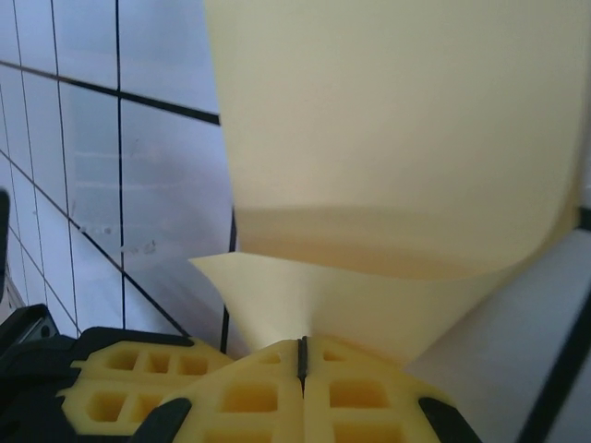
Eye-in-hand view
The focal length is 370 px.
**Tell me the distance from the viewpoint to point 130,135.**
0.179 m

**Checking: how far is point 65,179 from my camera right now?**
0.267 m

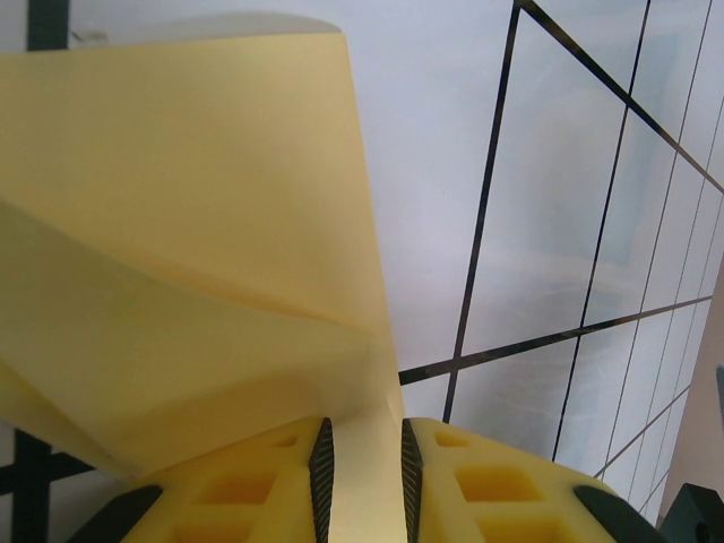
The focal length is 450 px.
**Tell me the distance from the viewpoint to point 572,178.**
0.161 m

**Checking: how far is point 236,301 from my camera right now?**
0.074 m

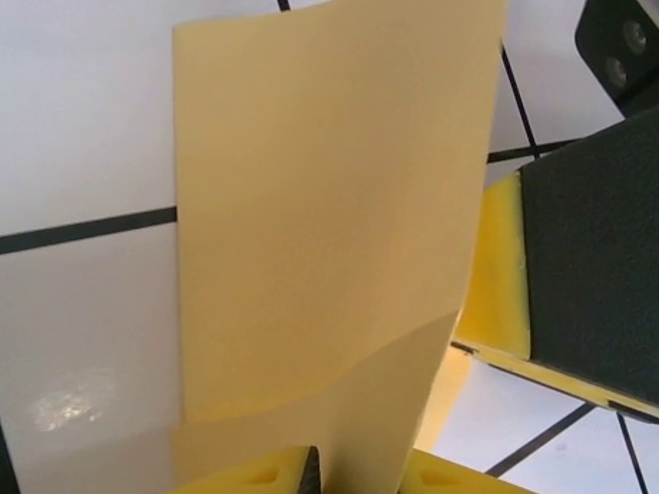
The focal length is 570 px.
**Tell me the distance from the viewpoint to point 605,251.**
0.096 m

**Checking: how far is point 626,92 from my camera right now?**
0.168 m

